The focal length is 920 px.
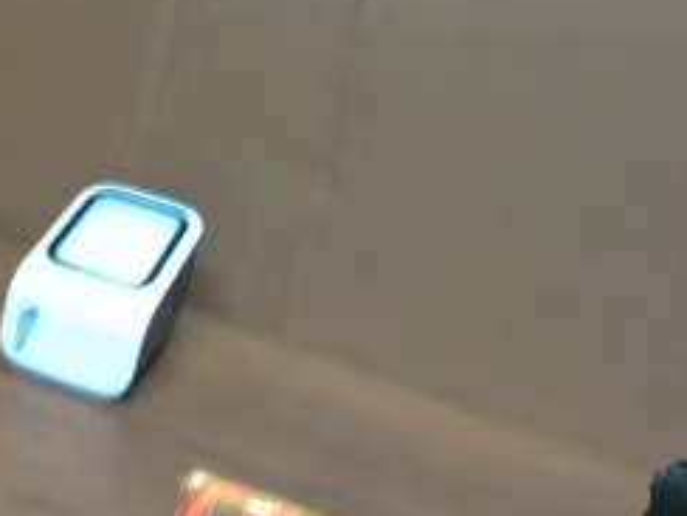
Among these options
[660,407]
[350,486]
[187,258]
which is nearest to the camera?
[350,486]

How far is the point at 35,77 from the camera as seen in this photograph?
68.3cm

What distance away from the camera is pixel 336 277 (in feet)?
2.175

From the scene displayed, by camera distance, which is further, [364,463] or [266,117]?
[266,117]

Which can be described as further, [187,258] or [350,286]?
[350,286]

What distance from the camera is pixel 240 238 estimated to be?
67.5 cm

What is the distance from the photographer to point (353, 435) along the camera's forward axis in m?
0.584

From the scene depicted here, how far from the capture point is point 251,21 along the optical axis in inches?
24.55

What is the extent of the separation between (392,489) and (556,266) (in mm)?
184

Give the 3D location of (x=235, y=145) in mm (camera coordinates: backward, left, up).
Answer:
(-654, 80, 82)

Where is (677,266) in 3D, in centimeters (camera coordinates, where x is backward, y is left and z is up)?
(-59.9, -20.2, -0.3)

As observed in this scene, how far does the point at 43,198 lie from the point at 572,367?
1.358 ft

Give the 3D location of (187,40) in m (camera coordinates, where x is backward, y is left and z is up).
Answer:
(-0.641, 0.113, 0.156)

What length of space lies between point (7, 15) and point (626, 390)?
521mm

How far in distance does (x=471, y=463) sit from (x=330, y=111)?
0.244 meters

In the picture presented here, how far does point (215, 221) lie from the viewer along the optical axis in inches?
26.62

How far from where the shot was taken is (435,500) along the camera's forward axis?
0.545 meters

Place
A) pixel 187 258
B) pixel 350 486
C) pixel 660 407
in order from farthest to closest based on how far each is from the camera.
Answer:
pixel 660 407 > pixel 187 258 > pixel 350 486

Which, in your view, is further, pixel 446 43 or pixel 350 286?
pixel 350 286

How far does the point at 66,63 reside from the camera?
2.206 feet

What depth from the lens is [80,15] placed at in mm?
658

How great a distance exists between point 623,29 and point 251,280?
0.305 meters

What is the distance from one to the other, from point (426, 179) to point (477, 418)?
0.541ft
